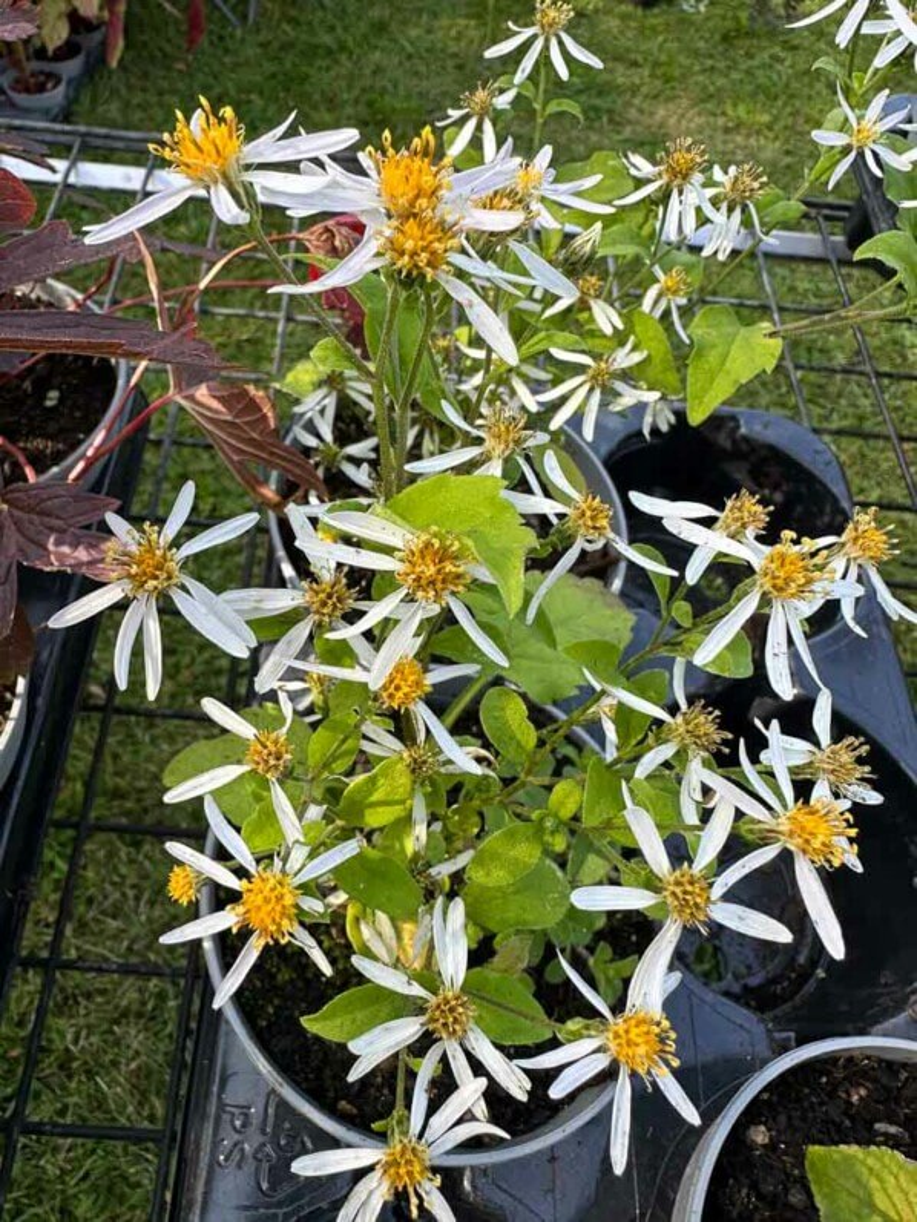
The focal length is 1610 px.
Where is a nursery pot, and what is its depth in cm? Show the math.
Pixel: (574, 451)
Edges: (270, 540), (617, 491)
Apparent size = √((617 − 270)² + (540 − 491)²) = 350 px
True size ≈ 10.4 cm
Distance = focal length × true size ÷ apparent size = 1610 × 10.4 ÷ 350 = 47.8 cm
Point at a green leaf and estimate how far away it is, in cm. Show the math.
Pixel: (473, 523)
Edges: (419, 482), (523, 565)
Apparent size = √((523 − 419)² + (565 − 482)²) = 133 px
True size ≈ 2.4 cm
Distance = focal length × true size ÷ apparent size = 1610 × 2.4 ÷ 133 = 29.1 cm
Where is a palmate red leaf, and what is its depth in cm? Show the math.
Pixel: (249, 437)
Edges: (200, 387), (321, 494)
Apparent size = √((321 − 200)² + (494 − 387)²) = 162 px
True size ≈ 4.1 cm
Distance = focal length × true size ÷ apparent size = 1610 × 4.1 ÷ 162 = 40.7 cm
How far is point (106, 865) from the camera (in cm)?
59.1
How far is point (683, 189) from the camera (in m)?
0.43
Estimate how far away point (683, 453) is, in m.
0.56
